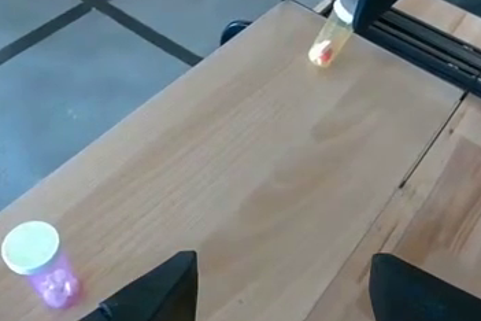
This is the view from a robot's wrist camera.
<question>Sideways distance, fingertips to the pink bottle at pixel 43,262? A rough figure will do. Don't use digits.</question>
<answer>left: eleven centimetres</answer>
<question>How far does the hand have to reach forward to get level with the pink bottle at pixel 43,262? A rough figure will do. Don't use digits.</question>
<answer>nine centimetres</answer>
